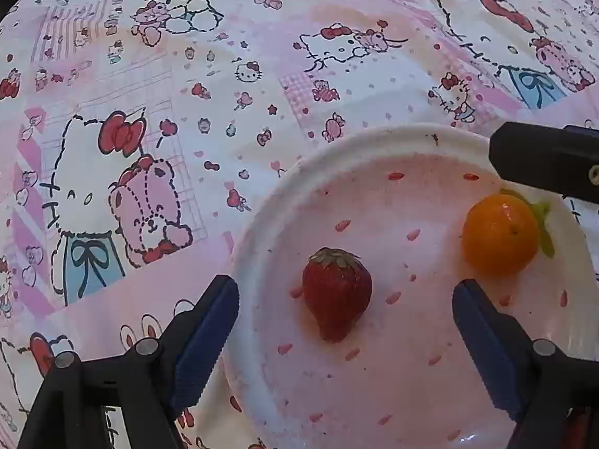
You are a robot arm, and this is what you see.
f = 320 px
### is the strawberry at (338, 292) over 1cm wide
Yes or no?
yes

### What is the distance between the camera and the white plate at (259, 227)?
14.6cm

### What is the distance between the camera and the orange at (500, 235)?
14.2cm

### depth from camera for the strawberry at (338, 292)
13.4cm

